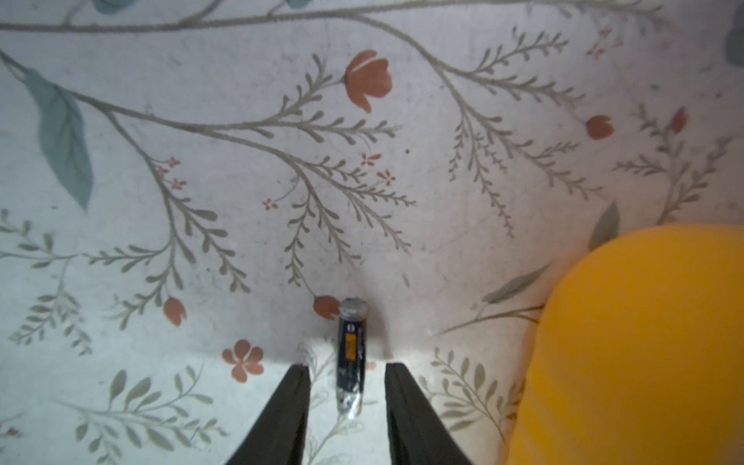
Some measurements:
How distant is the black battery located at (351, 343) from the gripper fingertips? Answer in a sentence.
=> The black battery located at (351, 343) lies roughly 1.2 centimeters from the fingertips.
